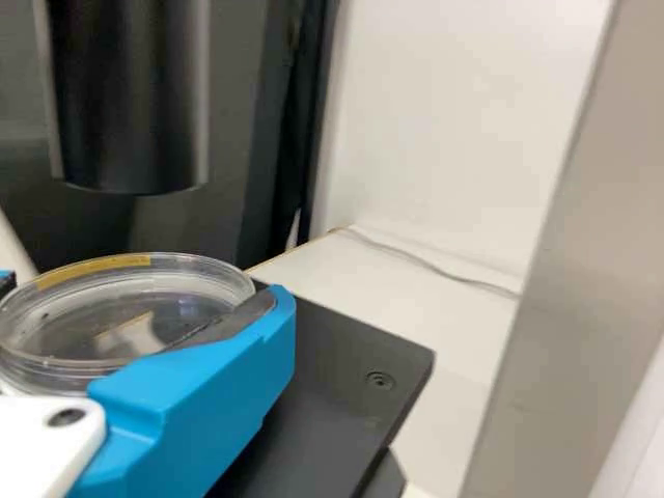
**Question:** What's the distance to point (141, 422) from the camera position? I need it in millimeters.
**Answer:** roughly 65mm

